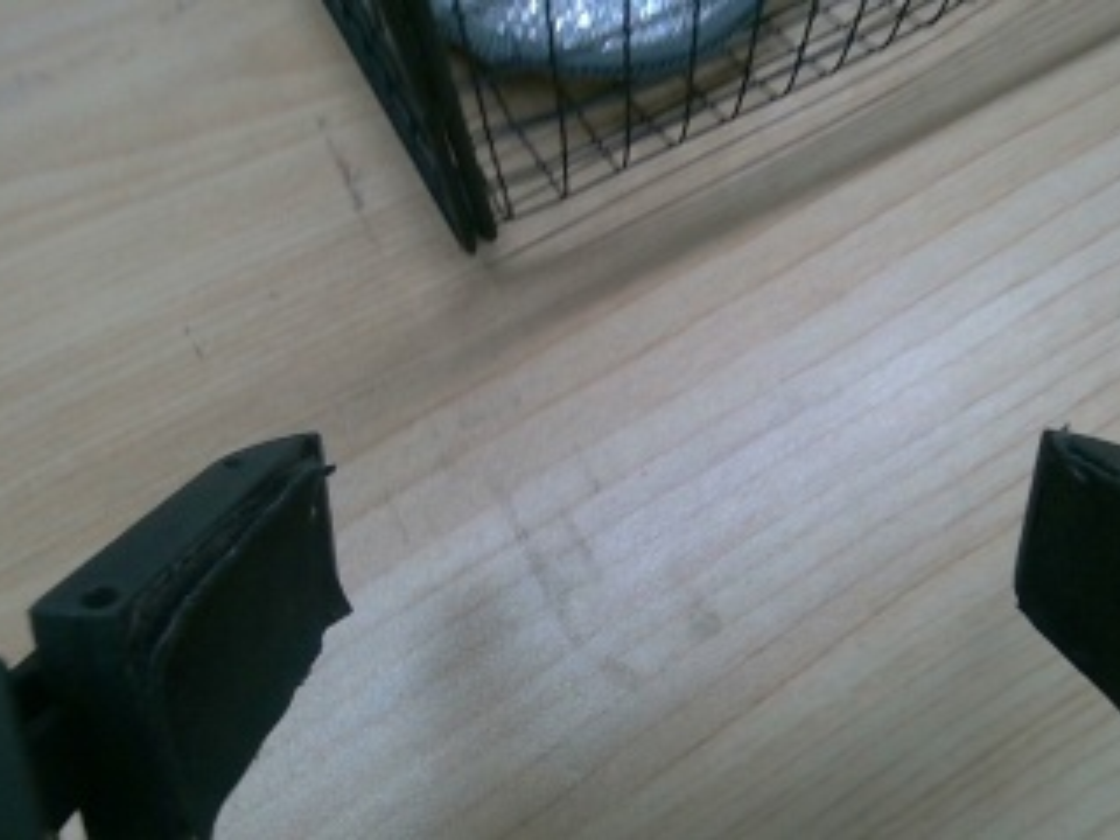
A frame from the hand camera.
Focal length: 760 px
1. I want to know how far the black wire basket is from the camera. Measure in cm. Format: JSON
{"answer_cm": 17.0}
